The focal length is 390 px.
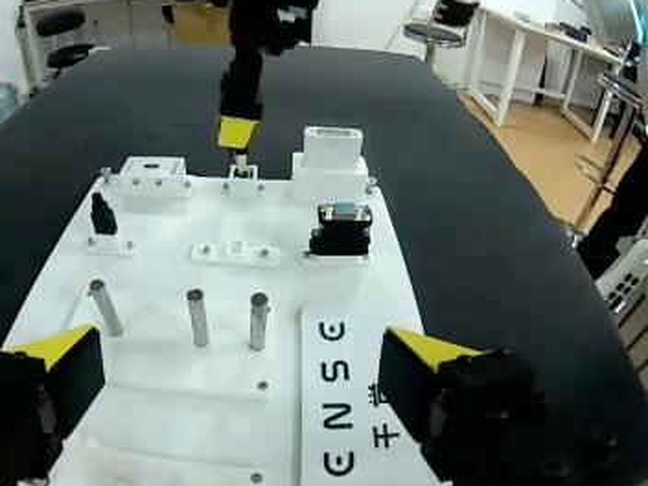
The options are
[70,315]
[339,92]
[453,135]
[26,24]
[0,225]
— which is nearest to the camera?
[70,315]

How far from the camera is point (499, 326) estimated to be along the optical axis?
24.4cm

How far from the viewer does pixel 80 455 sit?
0.133m

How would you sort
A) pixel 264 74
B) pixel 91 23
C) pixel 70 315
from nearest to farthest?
pixel 70 315
pixel 264 74
pixel 91 23

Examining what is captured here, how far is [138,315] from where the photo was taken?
8.16 inches

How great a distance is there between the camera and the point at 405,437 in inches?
7.05

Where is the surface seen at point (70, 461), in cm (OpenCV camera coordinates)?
(-10.5, 10.5, 12.8)

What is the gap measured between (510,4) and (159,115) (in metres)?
2.959

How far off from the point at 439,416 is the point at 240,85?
20.7 centimetres

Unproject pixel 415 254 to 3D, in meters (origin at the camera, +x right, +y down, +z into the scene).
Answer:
(0.069, 0.010, 0.288)

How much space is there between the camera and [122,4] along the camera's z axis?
219.1cm

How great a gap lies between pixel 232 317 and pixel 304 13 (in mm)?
182

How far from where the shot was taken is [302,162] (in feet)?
0.986

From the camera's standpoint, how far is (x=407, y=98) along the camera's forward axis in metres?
0.541

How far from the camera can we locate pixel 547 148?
2.379m

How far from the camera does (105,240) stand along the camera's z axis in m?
0.249

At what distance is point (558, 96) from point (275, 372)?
11.899 ft

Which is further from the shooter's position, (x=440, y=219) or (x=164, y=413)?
(x=440, y=219)

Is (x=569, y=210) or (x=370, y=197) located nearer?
(x=370, y=197)

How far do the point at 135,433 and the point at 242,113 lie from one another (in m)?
0.196

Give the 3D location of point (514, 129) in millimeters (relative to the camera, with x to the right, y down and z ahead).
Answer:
(1438, -756, 2527)

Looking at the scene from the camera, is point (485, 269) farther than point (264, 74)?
No

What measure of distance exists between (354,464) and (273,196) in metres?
0.217
